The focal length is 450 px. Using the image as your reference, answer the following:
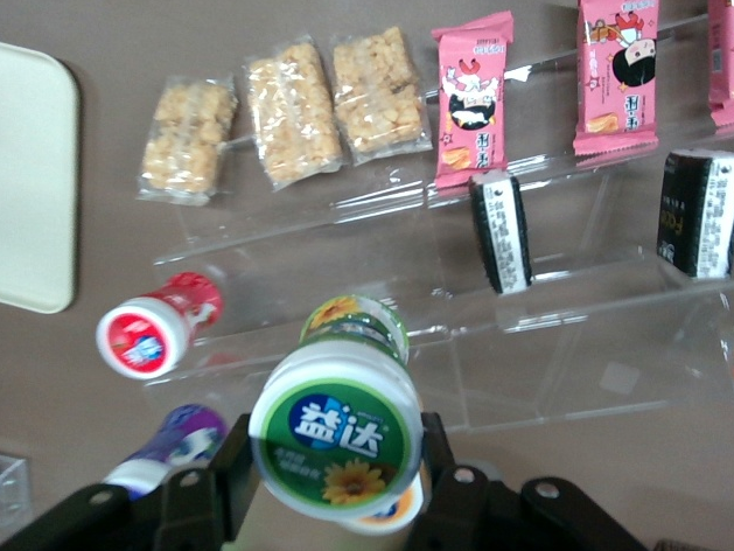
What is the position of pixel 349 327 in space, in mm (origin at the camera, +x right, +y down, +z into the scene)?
(-7, 20, 172)

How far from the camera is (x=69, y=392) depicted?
536 mm

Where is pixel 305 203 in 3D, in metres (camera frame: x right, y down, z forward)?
(-0.059, -0.069, 0.433)

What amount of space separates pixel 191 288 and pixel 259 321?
13.0 cm

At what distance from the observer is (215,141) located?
0.40 metres

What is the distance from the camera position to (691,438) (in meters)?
0.45

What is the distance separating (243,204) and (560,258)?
308 mm

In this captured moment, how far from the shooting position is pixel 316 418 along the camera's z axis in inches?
5.29

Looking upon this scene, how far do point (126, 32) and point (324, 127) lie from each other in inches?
8.54

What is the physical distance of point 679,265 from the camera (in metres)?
0.29

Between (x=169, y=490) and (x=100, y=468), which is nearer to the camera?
(x=169, y=490)

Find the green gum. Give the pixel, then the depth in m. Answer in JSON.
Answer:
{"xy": [336, 430], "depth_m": 0.134}

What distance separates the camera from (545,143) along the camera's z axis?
39.2 cm

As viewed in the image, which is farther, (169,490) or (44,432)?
(44,432)

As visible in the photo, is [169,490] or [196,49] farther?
[196,49]

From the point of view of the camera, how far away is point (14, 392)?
54.5 centimetres

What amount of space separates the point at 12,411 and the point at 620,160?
70.9cm

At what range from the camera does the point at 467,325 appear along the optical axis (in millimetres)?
448
